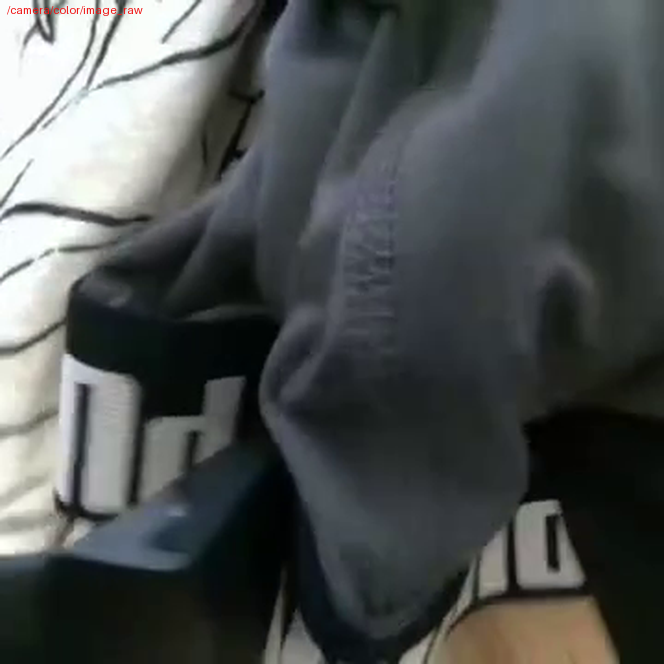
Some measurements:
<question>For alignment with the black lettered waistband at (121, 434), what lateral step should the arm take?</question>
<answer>Roughly 0.051 m to the left.</answer>
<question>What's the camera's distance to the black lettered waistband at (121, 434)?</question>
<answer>I'd say 0.092 m.</answer>
